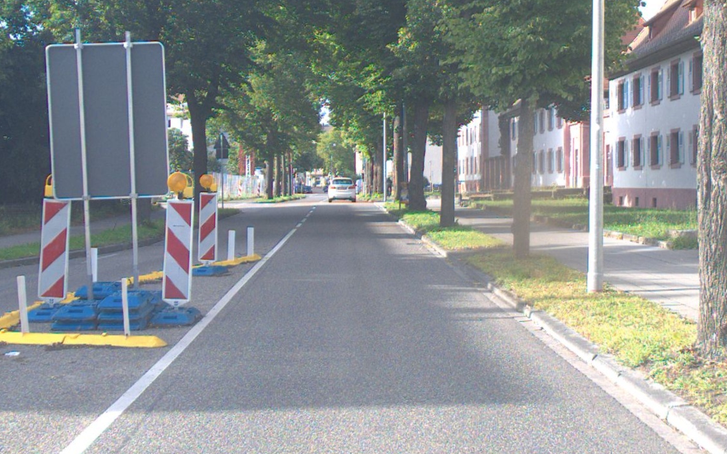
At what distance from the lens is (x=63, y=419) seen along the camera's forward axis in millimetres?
6818

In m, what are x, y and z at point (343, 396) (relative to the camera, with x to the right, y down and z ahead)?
(-0.14, 1.14, 7.49)

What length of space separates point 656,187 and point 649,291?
128 ft

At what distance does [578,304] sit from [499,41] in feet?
22.2

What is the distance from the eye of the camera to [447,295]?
1380cm

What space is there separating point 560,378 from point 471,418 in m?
1.62

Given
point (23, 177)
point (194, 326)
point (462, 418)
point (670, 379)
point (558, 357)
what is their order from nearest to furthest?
point (462, 418) → point (670, 379) → point (558, 357) → point (194, 326) → point (23, 177)

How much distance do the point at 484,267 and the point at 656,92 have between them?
3669cm

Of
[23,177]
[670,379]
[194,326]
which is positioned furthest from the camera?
[23,177]

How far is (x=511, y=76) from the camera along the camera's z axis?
57.7ft

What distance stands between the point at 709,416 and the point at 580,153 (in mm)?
61759

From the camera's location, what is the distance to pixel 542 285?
13.9 meters

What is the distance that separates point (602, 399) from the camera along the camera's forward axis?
7.33m

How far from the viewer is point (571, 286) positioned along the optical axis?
1355 centimetres

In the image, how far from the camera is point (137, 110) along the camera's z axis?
37.8 ft

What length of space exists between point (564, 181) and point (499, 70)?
183 ft

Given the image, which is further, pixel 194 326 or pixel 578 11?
pixel 578 11

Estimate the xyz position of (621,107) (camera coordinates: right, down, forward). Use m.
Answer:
(14.24, -6.27, 56.85)

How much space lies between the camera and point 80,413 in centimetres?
694

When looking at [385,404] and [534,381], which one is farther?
[534,381]

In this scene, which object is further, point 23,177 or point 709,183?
point 23,177

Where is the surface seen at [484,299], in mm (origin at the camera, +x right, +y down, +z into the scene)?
(1545, 886, 13377)

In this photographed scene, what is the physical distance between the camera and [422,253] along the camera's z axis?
848 inches
